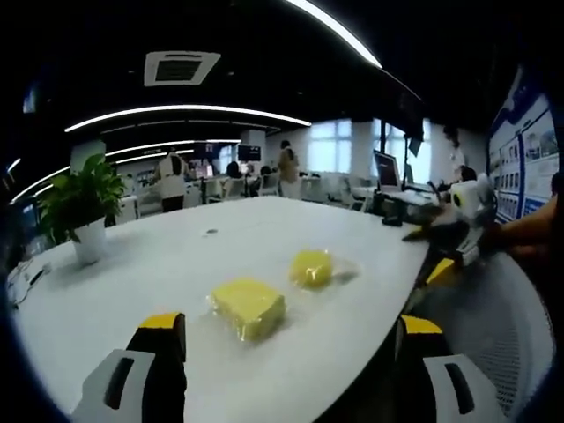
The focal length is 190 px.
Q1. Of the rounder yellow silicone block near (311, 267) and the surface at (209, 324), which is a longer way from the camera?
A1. the rounder yellow silicone block near (311, 267)

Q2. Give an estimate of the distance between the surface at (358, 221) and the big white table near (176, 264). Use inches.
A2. 27 in

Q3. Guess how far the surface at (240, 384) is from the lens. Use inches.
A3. 6 in

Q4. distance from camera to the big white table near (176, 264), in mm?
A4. 385 mm

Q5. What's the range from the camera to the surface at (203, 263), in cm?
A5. 41 cm

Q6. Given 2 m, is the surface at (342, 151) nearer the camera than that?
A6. no

